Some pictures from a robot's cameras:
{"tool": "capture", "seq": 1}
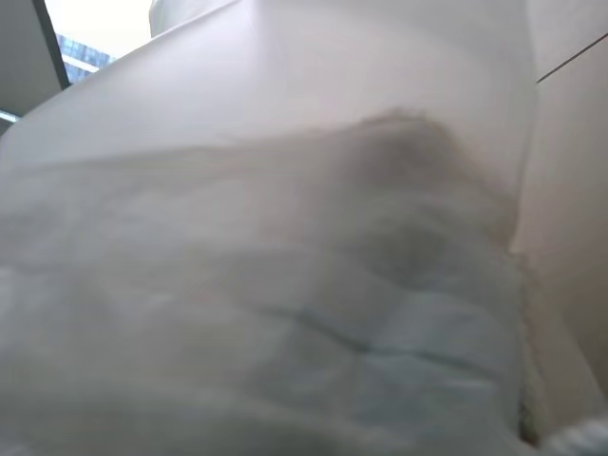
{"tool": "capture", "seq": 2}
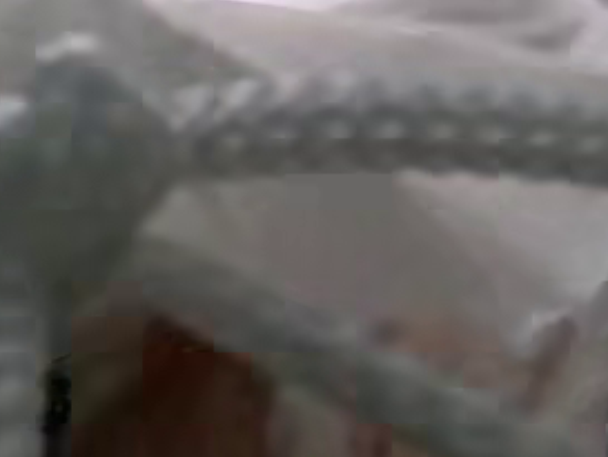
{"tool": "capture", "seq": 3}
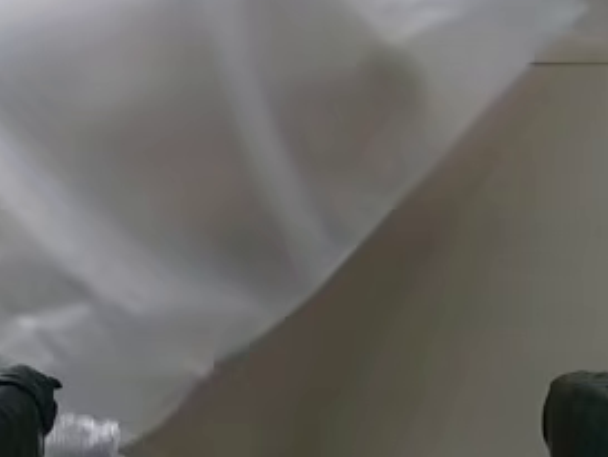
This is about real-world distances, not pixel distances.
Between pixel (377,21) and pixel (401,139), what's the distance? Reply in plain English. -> It's about 1.0 inches.
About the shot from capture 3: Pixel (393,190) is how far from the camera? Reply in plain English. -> Roughly 7.5 inches.
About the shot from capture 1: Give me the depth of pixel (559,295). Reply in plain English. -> Somewhere near 4.9 inches.
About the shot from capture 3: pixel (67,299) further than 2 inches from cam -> Yes.
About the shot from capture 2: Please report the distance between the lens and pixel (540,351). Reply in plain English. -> Pixel (540,351) sits about 2.7 inches away.
